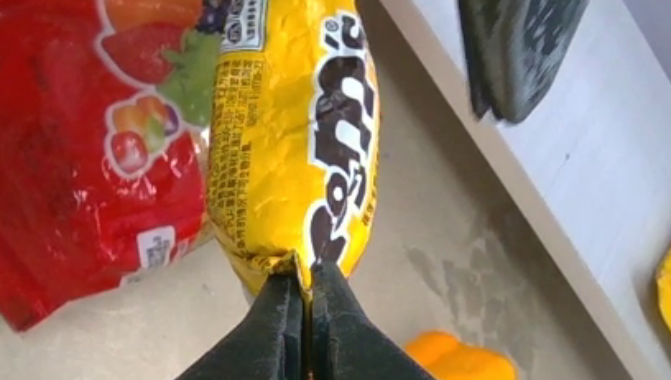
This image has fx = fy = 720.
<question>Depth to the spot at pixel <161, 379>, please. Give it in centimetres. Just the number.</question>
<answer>28.2</answer>
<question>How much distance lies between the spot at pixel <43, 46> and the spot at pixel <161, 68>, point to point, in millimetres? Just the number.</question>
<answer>41</answer>
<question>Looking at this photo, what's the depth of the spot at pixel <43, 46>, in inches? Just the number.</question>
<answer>9.4</answer>
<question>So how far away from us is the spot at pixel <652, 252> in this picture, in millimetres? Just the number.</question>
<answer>425</answer>
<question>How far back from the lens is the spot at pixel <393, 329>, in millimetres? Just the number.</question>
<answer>368</answer>
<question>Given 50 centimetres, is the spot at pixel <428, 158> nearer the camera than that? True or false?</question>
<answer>true</answer>
